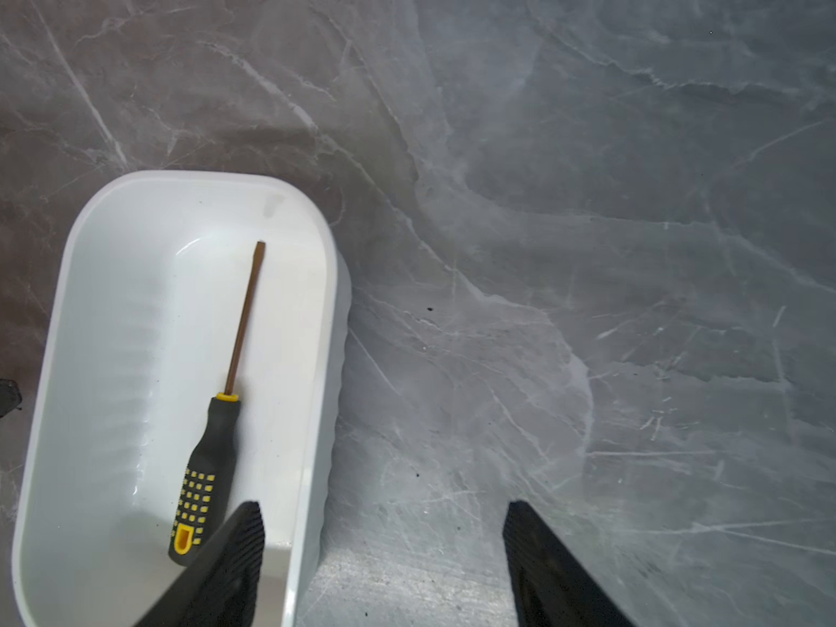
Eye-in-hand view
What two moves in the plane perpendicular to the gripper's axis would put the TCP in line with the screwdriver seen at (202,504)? Go 0.110 m to the left and 0.105 m down.
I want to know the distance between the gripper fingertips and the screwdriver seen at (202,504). The gap is 0.174 m.
